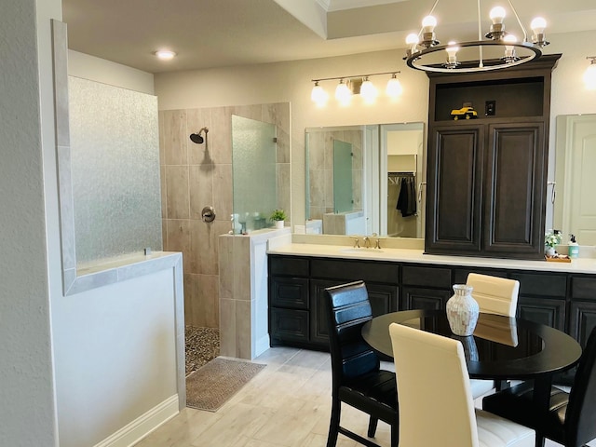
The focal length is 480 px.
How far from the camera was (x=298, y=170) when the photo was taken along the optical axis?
15.3ft

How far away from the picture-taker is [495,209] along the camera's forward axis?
3.74 meters

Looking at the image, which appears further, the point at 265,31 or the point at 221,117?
the point at 221,117

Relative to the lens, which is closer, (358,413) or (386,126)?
(358,413)

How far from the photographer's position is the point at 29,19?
29.9 inches

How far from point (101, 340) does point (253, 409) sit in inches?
46.5

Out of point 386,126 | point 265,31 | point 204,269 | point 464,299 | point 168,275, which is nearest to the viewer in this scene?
point 464,299

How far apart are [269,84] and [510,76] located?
2.19m

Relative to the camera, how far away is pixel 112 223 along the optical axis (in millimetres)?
2650

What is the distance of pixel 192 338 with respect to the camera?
4770 millimetres

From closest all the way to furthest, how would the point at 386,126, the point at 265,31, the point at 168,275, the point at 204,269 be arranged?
the point at 168,275
the point at 265,31
the point at 386,126
the point at 204,269

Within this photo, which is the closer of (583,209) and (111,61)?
(583,209)

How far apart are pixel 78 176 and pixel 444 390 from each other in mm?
1984

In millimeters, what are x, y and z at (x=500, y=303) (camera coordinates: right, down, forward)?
(1217, 478, 2854)

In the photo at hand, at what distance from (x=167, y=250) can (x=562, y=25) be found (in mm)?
4162

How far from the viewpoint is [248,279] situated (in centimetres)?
401

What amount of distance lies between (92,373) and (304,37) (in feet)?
9.38

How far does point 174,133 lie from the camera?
5.09 meters

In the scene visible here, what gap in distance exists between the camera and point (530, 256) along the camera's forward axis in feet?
12.0

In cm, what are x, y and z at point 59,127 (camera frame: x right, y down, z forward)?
(-110, -44, 219)

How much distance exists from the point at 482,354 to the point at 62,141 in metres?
2.15

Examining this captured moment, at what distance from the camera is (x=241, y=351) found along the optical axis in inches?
160

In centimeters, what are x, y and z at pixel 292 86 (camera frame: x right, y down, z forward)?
(-5, -133, 460)
